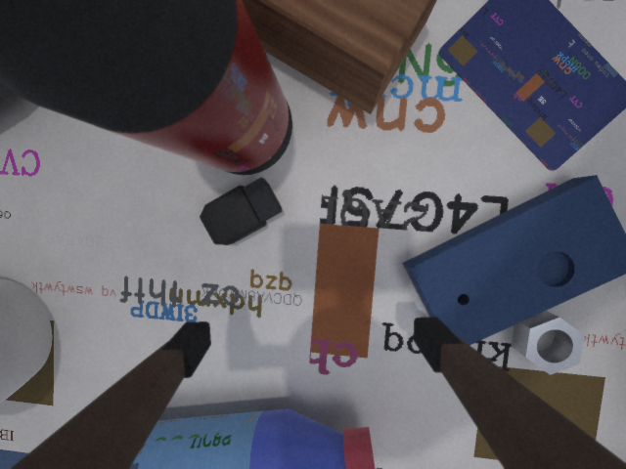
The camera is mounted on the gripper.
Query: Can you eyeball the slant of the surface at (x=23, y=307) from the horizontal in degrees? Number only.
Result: 78
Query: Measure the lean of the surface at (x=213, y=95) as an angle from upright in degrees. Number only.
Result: 1
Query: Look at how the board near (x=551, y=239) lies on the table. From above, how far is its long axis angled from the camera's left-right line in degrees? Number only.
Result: 28
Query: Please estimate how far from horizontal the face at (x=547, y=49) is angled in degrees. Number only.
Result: 0
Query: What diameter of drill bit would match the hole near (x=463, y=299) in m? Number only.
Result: 0.006
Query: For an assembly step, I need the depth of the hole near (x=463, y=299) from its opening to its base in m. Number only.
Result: 0.010
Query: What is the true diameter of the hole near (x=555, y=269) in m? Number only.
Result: 0.017
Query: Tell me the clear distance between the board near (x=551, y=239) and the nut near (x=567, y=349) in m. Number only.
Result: 0.006
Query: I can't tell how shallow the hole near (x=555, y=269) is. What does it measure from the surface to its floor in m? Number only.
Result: 0.004
